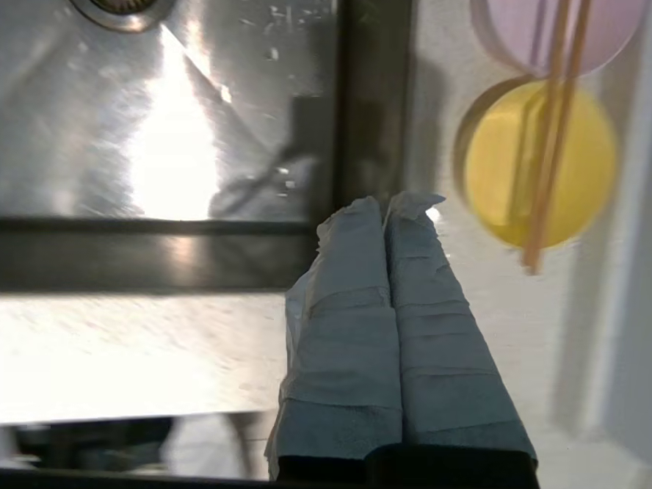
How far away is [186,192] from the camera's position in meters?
0.545

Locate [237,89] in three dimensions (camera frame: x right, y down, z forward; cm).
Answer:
(-10.0, -17.6, 53.8)

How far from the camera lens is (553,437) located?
42.6 cm

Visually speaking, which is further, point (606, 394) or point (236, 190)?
point (236, 190)

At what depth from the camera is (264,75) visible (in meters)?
0.538

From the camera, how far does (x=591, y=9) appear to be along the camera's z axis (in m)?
0.337

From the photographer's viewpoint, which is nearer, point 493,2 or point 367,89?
point 493,2

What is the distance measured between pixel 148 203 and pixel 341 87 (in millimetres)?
257

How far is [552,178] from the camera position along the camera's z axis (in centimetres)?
34.8

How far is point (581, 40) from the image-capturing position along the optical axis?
0.333 metres

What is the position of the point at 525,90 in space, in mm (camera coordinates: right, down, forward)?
(149, -114, 347)

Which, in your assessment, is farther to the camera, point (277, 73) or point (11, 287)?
point (277, 73)

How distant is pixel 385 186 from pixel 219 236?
229mm

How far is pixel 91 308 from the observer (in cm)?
34.9

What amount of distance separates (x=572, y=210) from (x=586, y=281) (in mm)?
78

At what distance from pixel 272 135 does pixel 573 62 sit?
32.5 cm

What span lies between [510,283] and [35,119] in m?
0.514

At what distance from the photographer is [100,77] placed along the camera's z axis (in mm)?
516

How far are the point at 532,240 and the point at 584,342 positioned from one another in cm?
12.0

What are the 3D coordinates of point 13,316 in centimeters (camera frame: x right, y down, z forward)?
(-22.5, 5.2, 34.1)

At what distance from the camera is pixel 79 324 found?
349 mm
